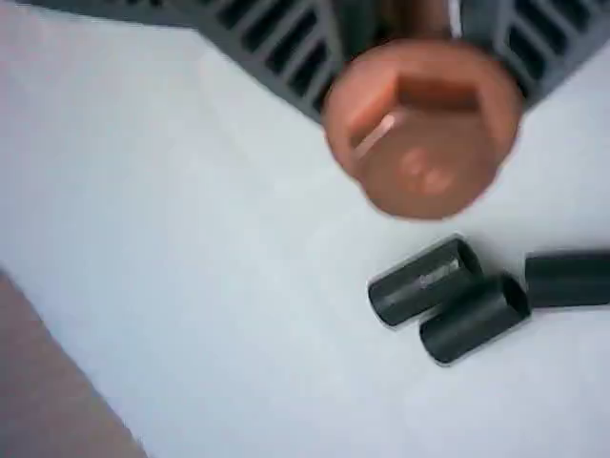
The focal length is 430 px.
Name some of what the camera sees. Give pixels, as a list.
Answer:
- bolt (424, 134)

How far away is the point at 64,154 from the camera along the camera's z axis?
26.4cm

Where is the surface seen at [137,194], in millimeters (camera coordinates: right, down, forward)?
(-96, -18, 265)

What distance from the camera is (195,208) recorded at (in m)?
0.27

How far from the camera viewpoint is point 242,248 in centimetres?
26.5

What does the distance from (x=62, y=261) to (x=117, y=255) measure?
0.094 ft

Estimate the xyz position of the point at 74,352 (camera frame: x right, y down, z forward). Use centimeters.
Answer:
(-11.5, 6.7, 22.8)

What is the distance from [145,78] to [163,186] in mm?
81

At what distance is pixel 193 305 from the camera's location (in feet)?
0.82

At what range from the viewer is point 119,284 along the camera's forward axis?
0.802 feet

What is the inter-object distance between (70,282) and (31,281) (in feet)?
0.06

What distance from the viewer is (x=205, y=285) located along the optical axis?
0.833ft

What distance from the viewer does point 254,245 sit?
0.876 feet

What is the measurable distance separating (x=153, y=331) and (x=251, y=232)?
80 mm

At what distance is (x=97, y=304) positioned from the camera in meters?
0.24
